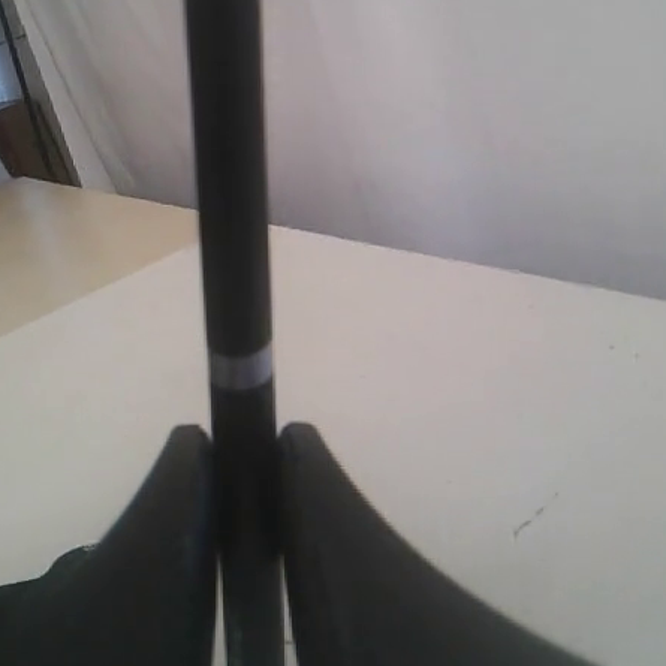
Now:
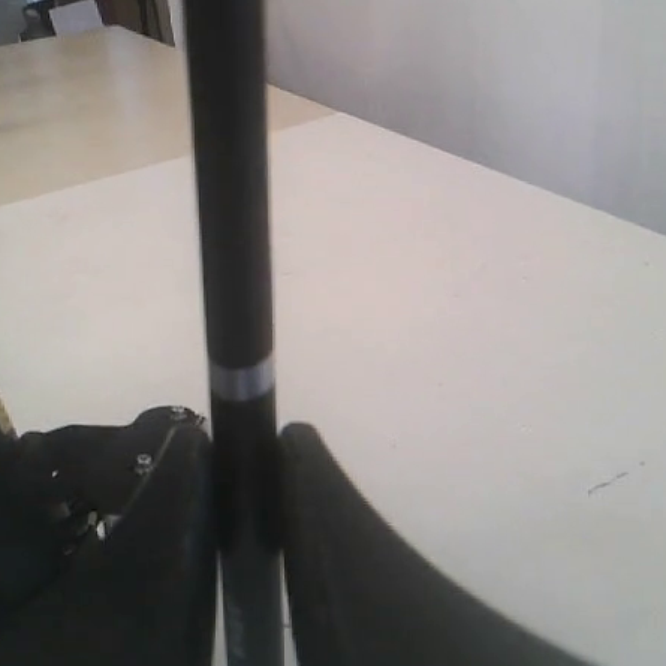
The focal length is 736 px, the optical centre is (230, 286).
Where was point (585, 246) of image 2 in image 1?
[476, 299]
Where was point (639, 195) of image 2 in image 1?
[518, 241]
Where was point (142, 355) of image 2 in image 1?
[80, 497]
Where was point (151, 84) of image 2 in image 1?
[62, 225]
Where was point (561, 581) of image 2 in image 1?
hidden
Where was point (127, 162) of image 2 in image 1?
[46, 305]
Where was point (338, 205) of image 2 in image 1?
hidden
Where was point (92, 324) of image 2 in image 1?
[26, 476]
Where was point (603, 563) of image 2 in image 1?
[539, 604]
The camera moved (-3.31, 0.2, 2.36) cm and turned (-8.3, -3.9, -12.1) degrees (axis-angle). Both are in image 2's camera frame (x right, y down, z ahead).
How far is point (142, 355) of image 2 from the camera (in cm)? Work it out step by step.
Match in image 1: (80, 497)
Lens distortion: small
Corrected for the turn = (80, 497) rotated by (8.3, 3.9, 12.1) degrees = (106, 355)
Parallax in x = 106 − 142 = -36 px
Pixels from centre = 106 − 230 = -124 px
Depth = (focal length × move right − pixels from centre × move ahead) ÷ parallax = (736 × (-3.31) − (-124) × 2.36) ÷ (-36) = (-2436.16 − (-292.64)) ÷ (-36) = -2143.52 ÷ (-36) = 59.5 cm
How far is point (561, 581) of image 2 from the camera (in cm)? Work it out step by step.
Match in image 1: hidden, so can't triangulate
Estimated depth ≈ 36.9 cm
